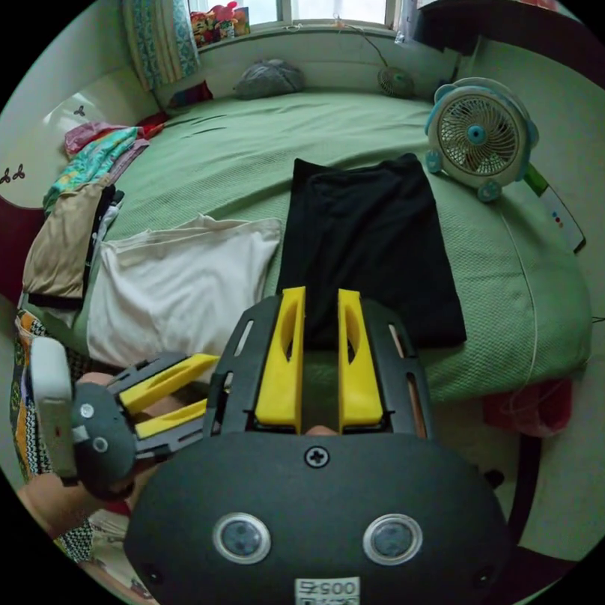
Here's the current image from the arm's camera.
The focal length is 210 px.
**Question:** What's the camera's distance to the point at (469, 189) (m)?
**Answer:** ~0.402 metres

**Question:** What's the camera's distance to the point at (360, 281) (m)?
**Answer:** ~0.303 metres

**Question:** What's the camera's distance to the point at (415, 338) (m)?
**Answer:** ~0.263 metres

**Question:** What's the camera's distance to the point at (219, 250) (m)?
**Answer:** ~0.381 metres

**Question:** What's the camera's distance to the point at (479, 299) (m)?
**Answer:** ~0.292 metres

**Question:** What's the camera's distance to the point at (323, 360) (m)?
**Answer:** ~0.289 metres

